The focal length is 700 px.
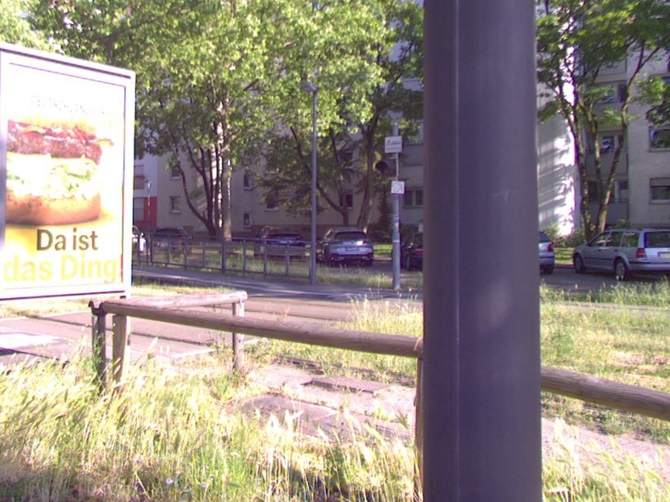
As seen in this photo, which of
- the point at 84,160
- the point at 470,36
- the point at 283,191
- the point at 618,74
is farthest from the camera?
the point at 283,191

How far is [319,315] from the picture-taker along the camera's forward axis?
1140 centimetres

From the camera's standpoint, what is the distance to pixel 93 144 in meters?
5.68

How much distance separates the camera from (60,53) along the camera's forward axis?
5.41 meters

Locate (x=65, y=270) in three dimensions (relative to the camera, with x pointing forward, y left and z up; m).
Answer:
(5.51, 2.20, -0.16)

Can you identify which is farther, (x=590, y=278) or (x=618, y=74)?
(x=618, y=74)

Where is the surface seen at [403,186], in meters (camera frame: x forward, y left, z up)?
(47.74, -4.39, 4.20)

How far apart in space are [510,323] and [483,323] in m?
0.41

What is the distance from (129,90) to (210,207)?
38.6 m

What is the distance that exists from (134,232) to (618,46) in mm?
28873

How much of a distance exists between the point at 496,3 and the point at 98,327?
8443mm

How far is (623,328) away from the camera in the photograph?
401 inches

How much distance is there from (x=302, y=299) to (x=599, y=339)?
21.6 feet

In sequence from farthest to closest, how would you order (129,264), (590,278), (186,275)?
(590,278), (186,275), (129,264)

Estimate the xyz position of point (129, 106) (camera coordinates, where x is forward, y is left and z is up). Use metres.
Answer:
(6.03, 1.84, 1.25)

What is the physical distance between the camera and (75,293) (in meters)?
5.58

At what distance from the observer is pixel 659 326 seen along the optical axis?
10.3m

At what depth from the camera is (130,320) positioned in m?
10.1

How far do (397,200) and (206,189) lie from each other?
1294cm

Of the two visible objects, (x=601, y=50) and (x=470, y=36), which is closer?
(x=470, y=36)

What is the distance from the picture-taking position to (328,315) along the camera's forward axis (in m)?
11.4

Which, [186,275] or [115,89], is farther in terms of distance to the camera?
[186,275]

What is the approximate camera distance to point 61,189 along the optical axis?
5.44 meters
